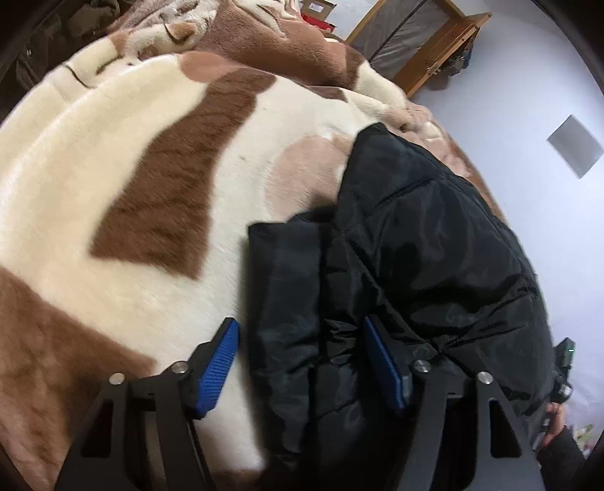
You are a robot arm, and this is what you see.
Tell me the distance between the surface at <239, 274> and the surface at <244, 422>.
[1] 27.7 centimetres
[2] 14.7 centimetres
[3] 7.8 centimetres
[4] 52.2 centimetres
3

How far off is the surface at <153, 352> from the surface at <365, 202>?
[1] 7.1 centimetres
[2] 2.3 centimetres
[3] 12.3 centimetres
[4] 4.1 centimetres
3

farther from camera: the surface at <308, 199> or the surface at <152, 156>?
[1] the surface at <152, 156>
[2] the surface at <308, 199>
2

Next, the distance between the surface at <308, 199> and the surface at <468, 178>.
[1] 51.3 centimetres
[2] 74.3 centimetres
2

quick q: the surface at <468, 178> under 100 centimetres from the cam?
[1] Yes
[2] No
1

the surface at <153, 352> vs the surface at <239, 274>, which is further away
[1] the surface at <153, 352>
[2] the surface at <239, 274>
2

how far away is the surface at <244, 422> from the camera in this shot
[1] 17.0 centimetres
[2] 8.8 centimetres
2

